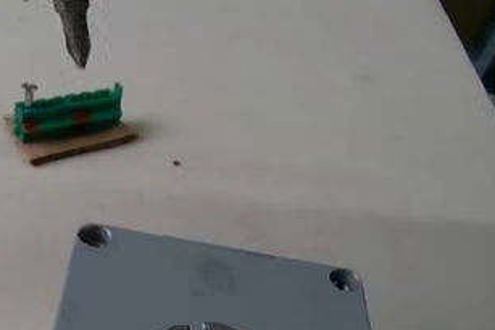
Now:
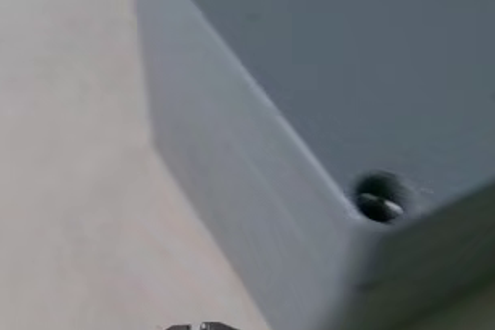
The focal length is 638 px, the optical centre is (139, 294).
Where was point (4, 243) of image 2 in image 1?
out of view
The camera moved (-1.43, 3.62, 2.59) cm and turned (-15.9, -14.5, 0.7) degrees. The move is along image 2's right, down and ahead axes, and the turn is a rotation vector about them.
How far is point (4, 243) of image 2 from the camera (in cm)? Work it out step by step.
In image 1: out of view, so can't triangulate
Depth: about 14.4 cm
